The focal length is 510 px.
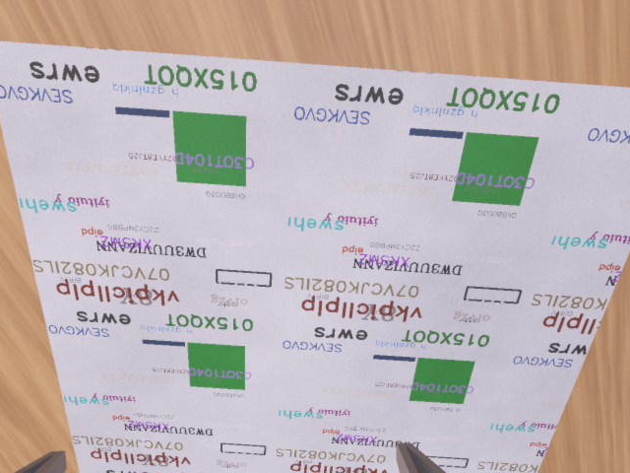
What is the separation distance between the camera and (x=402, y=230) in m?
0.174

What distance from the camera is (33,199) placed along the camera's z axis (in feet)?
0.560

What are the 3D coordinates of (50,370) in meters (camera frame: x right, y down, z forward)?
(-0.108, 0.054, 0.207)

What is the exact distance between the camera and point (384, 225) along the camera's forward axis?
0.173 meters

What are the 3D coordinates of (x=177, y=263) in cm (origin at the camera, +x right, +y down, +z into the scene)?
(-4.9, 1.0, 18.2)

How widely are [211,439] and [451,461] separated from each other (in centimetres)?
10.8

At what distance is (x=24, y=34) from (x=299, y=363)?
0.145m

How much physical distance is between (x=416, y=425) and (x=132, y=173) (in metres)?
0.154

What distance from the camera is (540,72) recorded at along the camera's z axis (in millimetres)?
149

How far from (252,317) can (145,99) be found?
8.7cm

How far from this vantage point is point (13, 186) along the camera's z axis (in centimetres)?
16.9

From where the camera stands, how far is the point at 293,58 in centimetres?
14.8

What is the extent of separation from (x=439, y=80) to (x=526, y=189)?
0.155ft

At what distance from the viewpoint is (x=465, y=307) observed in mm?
189

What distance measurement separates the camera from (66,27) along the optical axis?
145 millimetres

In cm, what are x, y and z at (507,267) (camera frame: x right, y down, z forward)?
(6.8, 1.1, 18.0)

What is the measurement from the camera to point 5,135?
16.0cm

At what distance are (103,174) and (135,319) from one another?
5.9cm
